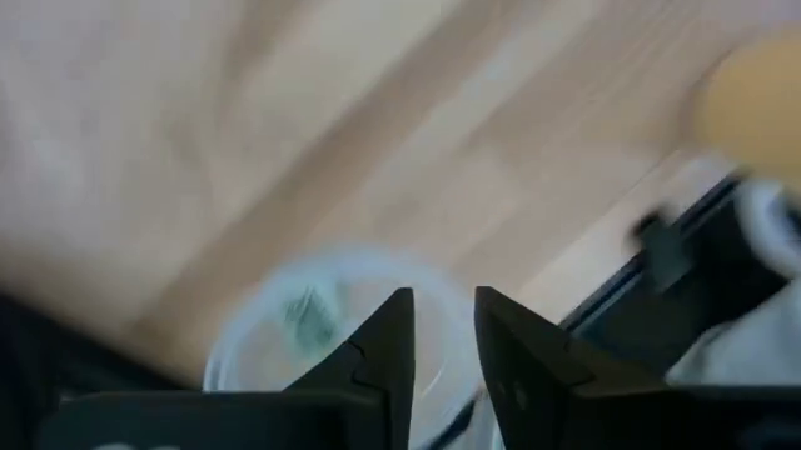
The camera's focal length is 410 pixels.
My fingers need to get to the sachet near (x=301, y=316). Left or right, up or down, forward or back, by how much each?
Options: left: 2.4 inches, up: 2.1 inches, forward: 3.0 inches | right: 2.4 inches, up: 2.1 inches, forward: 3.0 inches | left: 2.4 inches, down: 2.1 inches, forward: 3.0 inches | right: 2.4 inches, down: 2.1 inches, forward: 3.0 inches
left: 2.4 inches, down: 2.1 inches, forward: 3.0 inches
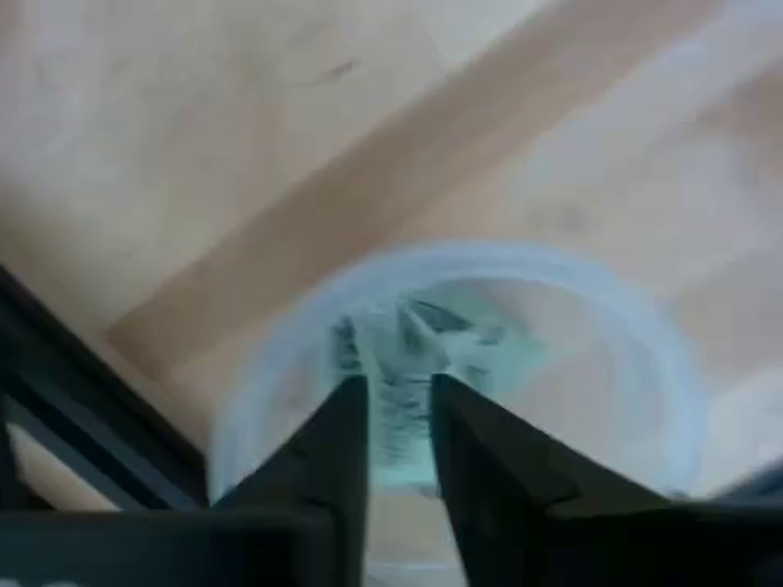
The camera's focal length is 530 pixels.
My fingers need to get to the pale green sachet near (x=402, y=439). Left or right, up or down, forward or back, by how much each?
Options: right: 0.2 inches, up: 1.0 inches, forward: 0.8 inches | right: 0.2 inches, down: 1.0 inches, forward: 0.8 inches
right: 0.2 inches, down: 1.0 inches, forward: 0.8 inches
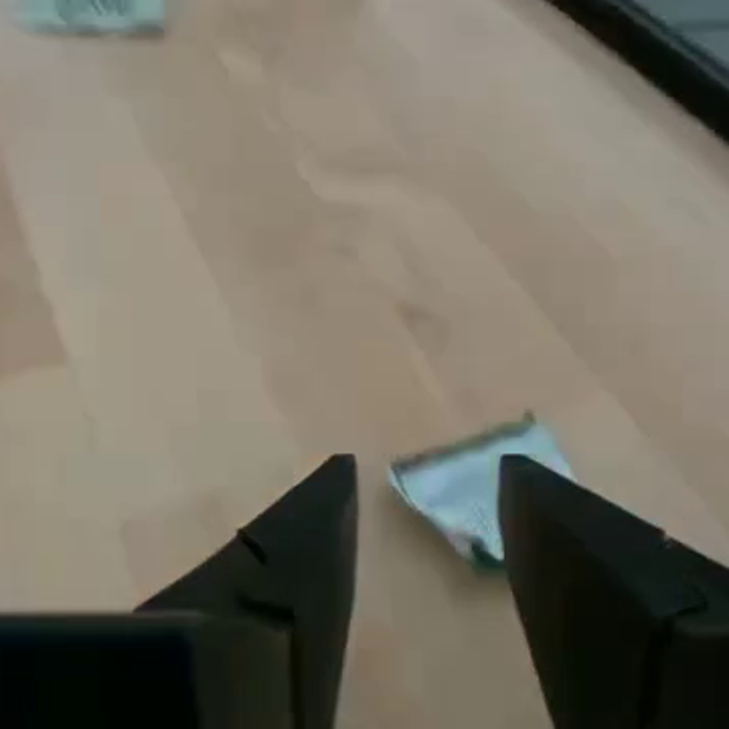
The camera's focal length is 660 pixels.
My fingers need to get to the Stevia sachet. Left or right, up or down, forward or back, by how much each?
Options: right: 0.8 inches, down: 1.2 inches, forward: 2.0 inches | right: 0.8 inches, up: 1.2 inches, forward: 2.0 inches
right: 0.8 inches, down: 1.2 inches, forward: 2.0 inches
